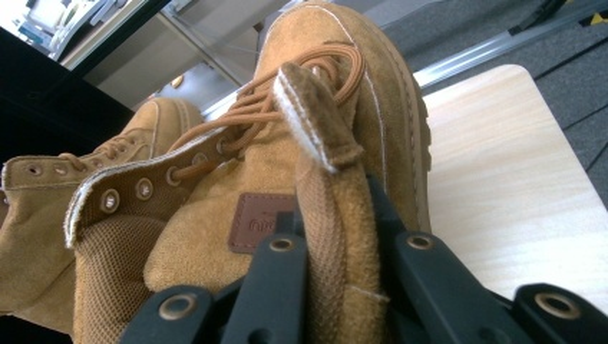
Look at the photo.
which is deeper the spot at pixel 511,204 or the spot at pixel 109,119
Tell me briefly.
It would be the spot at pixel 109,119.
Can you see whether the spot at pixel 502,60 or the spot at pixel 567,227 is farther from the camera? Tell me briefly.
The spot at pixel 502,60 is the farther one.
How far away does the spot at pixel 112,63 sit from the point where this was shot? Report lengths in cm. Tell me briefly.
It's 176.5cm away.
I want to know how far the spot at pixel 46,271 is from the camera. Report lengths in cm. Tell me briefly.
It's about 23.1cm away.
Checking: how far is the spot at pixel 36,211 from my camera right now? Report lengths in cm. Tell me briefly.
Roughly 21.6cm from the viewpoint.
